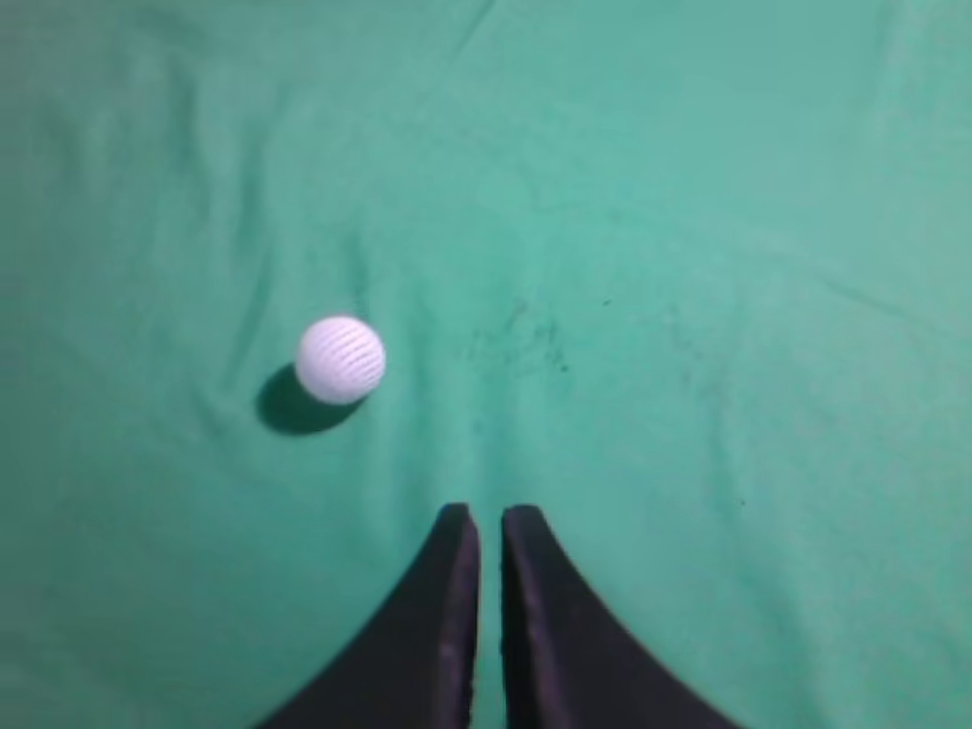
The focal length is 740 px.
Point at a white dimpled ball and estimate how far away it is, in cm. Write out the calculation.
Location: (339, 365)
Endpoints: (296, 360), (385, 360)
Apparent size = 385 - 296 = 89 px
True size ~ 3.8 cm
Depth = focal length * true size / apparent size = 740 * 3.8 / 89 = 31.6 cm
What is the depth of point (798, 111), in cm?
43.4
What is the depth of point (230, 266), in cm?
38.9
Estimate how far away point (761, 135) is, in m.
0.426
